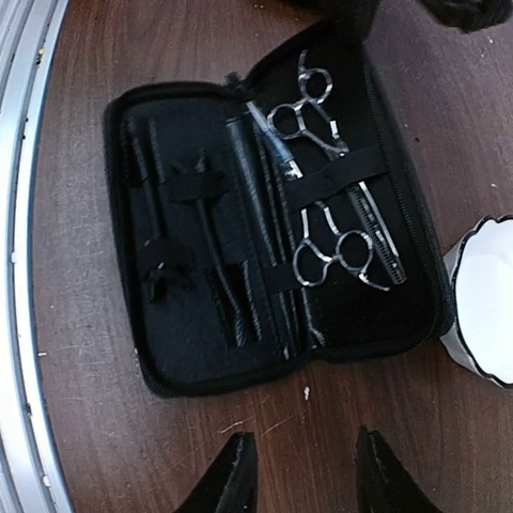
Does the white bowl seen at <504, 300> appear somewhere other than right of the photo's centre?
Options: yes | no

no

Would a gripper nudging the zip case seen at <168, 353> straight to the image's closest side edge push it left or right?
Options: left | right

left

